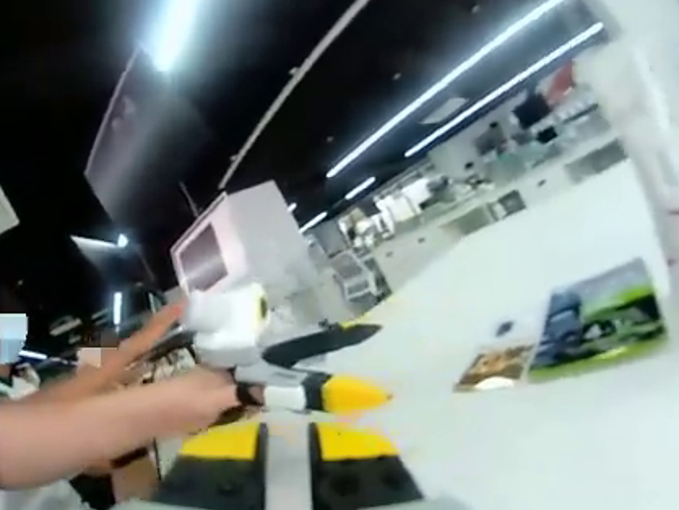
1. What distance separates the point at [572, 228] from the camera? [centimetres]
50.6 centimetres.
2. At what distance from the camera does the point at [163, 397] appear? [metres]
0.262 metres.
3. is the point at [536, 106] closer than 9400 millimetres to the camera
Yep.
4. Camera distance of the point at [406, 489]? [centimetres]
7.0 centimetres.
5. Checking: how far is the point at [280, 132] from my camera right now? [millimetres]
3926 millimetres.
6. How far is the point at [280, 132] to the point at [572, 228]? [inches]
152.6 inches.
